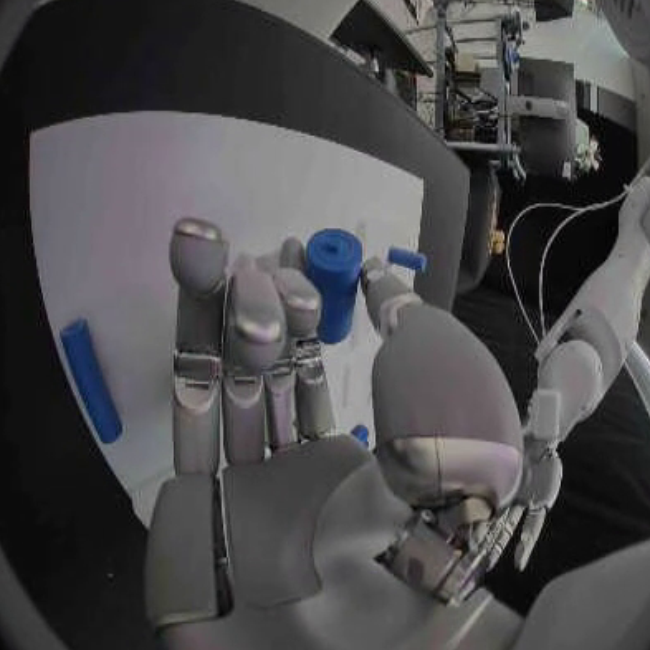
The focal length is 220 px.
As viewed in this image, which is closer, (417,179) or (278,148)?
(278,148)

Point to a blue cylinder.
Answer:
[336,281]

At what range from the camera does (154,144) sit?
0.07 metres

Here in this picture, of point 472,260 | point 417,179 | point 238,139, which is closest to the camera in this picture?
point 238,139

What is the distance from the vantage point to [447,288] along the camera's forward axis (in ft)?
1.72

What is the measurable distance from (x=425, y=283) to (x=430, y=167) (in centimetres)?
16.4

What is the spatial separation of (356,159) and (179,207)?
0.473 feet

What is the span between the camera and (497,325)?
6.407 ft

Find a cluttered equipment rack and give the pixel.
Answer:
[498, 96]

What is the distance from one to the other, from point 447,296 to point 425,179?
0.34 meters

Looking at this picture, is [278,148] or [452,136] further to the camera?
[452,136]

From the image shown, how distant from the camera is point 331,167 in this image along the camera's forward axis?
0.15 meters

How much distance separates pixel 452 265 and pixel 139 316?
0.61 meters

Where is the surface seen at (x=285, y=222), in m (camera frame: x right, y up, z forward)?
(-0.027, 0.054, 0.140)

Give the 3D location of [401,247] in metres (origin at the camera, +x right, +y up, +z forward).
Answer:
(0.097, 0.079, 0.264)

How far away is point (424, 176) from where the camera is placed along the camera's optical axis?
0.27 meters

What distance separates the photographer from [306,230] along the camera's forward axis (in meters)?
0.15

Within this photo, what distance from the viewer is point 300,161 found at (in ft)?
0.44

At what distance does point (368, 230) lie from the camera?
0.671 ft
